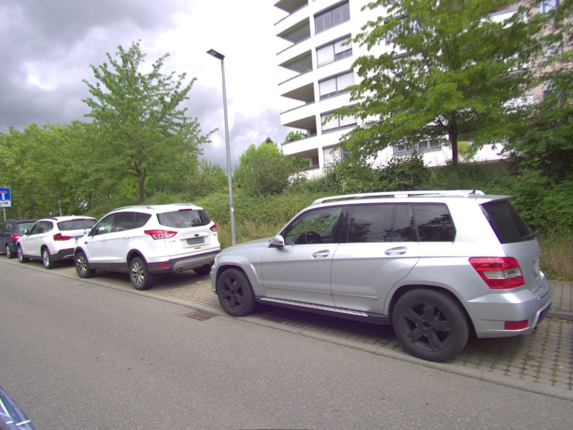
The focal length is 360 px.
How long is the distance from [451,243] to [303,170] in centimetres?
948

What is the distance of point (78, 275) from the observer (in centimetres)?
915

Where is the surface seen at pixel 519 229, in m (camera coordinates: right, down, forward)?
(2.14, 0.13, 3.33)

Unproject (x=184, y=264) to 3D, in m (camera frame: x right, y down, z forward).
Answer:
(-2.04, 0.96, 7.08)

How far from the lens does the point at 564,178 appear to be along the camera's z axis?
26.0 feet

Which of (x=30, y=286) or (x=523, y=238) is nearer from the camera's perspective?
(x=523, y=238)

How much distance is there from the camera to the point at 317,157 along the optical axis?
34.9 meters

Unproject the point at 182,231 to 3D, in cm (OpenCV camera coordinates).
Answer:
(-209, 32, 709)

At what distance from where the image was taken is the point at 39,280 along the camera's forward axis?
8.93 meters

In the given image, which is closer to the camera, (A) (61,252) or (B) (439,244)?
(B) (439,244)

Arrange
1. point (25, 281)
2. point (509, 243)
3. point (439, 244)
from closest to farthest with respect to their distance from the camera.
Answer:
point (509, 243) → point (439, 244) → point (25, 281)

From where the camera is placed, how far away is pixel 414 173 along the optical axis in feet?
32.5

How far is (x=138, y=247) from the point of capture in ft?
23.1

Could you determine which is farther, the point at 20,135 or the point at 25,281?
the point at 20,135

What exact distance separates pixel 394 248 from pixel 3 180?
849 inches

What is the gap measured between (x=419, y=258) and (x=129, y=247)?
5.89 meters

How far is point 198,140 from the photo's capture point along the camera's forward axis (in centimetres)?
1960

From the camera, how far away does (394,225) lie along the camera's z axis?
375 centimetres

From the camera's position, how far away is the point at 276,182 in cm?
1313

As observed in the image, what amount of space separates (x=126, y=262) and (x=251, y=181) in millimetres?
8042

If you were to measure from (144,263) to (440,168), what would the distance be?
25.3ft

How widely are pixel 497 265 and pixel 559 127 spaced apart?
6.40 m

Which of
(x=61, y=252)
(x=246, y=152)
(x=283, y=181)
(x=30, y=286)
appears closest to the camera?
(x=30, y=286)
